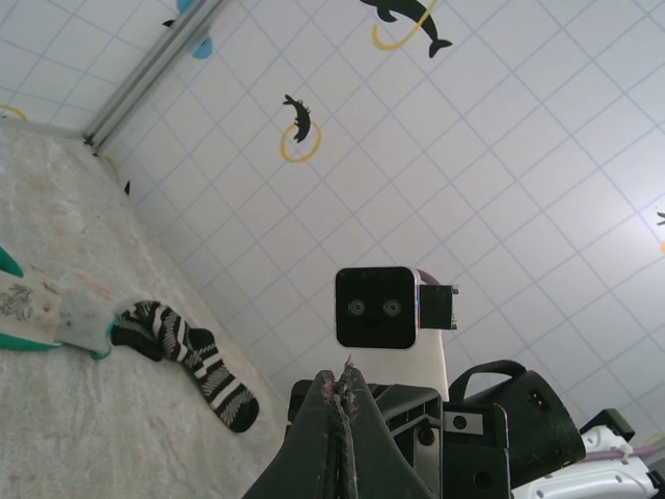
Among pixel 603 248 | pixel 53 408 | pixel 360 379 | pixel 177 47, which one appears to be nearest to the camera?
pixel 360 379

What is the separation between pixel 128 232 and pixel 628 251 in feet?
2.572

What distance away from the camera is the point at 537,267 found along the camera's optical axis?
64.5cm

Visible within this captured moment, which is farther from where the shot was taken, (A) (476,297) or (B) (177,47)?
(B) (177,47)

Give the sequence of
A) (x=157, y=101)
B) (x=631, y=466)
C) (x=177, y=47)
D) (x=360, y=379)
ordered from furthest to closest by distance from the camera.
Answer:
(x=157, y=101) → (x=177, y=47) → (x=631, y=466) → (x=360, y=379)

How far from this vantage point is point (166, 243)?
2.621 feet

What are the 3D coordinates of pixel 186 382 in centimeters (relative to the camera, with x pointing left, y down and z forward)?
(19.5, 17.6, 54.6)

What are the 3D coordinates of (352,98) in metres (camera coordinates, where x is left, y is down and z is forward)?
(-0.036, -0.259, 0.686)

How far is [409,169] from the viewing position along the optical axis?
0.676 meters

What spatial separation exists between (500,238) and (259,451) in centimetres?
48.6

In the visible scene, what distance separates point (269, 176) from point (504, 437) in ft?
2.053

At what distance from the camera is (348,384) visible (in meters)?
0.083

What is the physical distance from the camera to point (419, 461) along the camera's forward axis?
160 mm

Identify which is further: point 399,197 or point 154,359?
point 399,197

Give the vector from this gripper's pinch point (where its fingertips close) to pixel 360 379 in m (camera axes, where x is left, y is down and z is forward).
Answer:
(-0.005, -0.006, -0.010)

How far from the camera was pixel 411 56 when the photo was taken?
658 mm

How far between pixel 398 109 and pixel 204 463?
584 millimetres

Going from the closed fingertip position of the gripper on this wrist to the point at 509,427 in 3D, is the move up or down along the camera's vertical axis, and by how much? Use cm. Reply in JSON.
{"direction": "down", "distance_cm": 7.0}

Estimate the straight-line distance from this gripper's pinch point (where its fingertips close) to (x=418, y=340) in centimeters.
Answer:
11.8

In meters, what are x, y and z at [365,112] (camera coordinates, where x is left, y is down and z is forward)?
(-0.057, -0.233, 0.684)

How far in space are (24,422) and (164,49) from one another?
24.98 inches

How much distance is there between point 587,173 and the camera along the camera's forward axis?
0.615m

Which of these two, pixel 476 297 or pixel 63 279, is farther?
pixel 476 297

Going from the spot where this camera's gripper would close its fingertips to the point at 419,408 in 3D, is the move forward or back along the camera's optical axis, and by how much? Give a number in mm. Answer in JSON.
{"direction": "forward", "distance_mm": 63}

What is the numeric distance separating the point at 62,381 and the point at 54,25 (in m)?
0.502

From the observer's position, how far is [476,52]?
0.635 m

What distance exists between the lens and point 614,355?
2.071 feet
